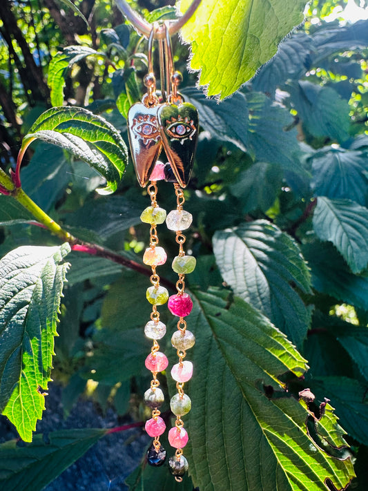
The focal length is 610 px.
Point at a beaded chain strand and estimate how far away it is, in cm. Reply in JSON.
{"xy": [181, 336], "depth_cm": 12.3}
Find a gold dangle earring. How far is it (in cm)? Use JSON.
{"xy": [178, 221], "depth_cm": 11.9}
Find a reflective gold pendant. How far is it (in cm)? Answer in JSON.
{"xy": [179, 137], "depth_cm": 11.0}
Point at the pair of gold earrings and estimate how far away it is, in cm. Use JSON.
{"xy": [179, 152], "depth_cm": 11.1}
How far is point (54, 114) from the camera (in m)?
0.119
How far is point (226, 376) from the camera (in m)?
0.134
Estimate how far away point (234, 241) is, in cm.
16.4
